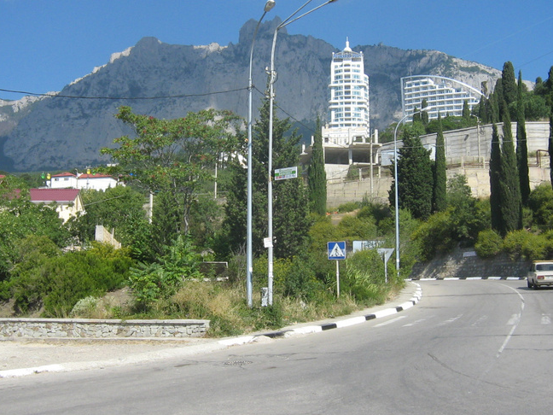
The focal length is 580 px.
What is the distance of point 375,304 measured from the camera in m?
24.9

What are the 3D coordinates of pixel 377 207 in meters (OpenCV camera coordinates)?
(11.46, -0.07, 67.18)

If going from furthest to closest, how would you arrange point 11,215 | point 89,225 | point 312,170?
point 312,170 → point 89,225 → point 11,215

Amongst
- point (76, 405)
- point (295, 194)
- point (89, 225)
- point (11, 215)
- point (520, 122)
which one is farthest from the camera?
point (520, 122)

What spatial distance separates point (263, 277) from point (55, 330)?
7435 millimetres

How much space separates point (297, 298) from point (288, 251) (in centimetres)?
1165

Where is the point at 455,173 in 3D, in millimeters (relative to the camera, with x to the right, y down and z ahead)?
(21401, -4068, 71308)

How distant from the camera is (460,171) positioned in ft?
241

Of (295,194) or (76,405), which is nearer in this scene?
(76,405)

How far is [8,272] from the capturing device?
25229 millimetres

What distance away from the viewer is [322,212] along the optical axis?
66.2 meters

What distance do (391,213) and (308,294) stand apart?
141 feet

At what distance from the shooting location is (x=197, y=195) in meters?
37.2

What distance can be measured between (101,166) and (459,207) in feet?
127

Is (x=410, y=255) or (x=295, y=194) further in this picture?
(x=410, y=255)

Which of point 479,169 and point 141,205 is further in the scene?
point 479,169

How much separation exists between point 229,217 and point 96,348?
1700 centimetres

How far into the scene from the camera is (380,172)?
7788 centimetres

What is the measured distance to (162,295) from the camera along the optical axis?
1696 centimetres

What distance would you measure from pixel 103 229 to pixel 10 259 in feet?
39.9

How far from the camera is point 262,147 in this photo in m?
34.6

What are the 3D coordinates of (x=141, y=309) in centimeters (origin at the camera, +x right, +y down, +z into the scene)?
(-398, 300, 1711)

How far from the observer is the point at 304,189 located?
1373 inches
